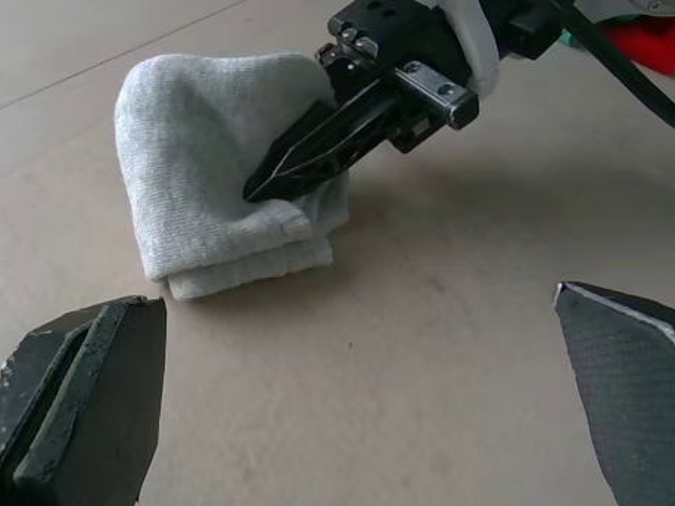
From the camera's viewpoint, the closer of the spot at <224, 30> and the spot at <435, 310> is the spot at <435, 310>.
The spot at <425, 373> and the spot at <28, 253> are 16 cm apart.
The distance between the lens and the spot at <463, 191> is 29 cm.
Taking depth into account, the spot at <8, 43> and the spot at <224, 30> are 12 cm apart.
